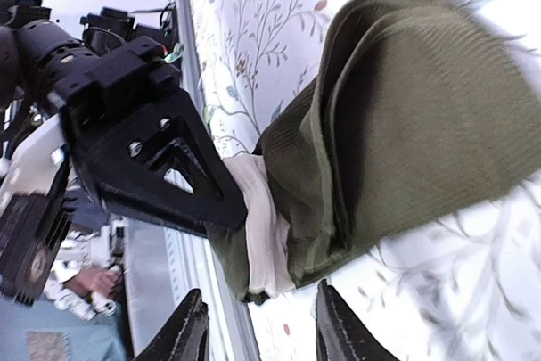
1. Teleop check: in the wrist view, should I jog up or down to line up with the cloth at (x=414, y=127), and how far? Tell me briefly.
I'd say 52 mm up.
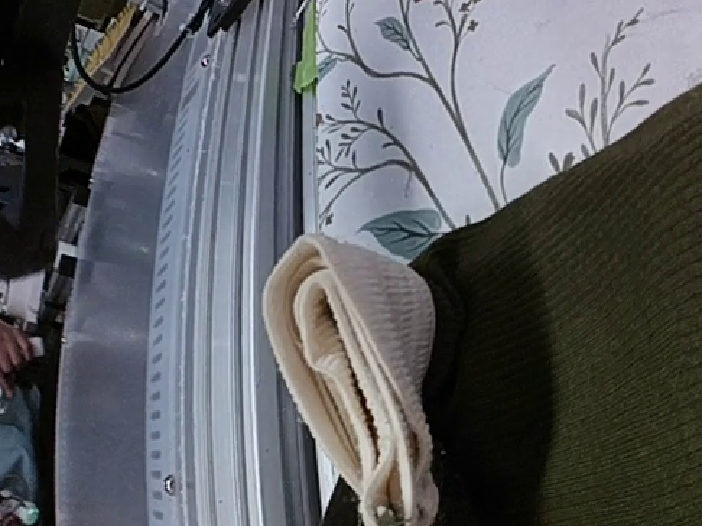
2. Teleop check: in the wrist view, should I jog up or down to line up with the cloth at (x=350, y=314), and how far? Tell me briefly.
I'd say 42 mm up.
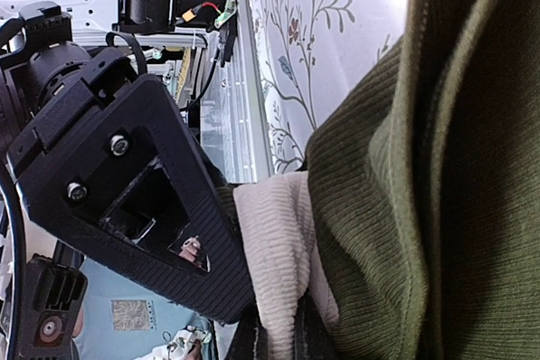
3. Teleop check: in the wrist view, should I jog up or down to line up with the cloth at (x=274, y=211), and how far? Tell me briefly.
I'd say 33 mm up.
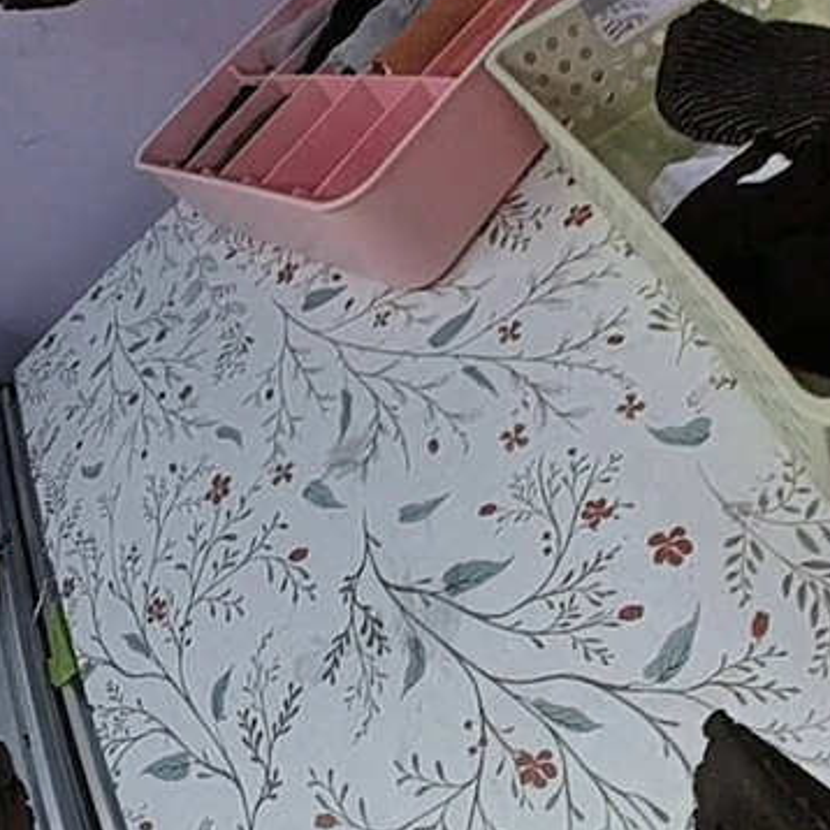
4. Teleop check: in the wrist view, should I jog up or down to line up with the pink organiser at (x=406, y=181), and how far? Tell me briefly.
I'd say 14 mm up.
